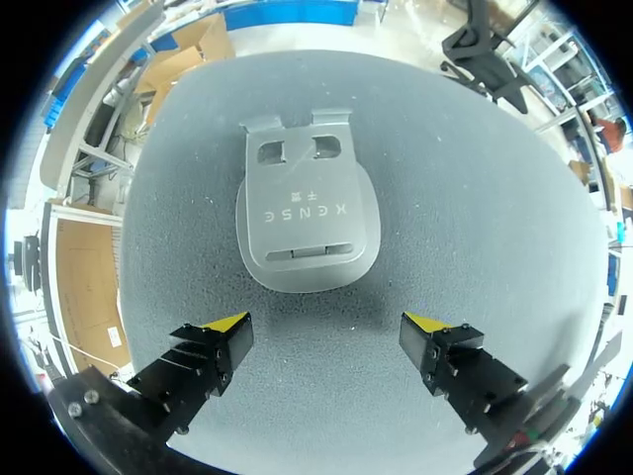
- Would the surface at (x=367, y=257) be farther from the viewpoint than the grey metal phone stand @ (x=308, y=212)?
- Yes.
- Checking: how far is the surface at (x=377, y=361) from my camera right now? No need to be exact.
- 0.12 metres.
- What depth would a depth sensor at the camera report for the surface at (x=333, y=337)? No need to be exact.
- 0.12 metres.
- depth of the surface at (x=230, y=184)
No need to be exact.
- 0.12 metres.
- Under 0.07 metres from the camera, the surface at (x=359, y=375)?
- No.
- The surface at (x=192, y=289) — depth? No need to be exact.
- 0.12 metres.
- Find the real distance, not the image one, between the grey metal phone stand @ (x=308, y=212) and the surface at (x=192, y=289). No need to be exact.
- 0.09 metres.
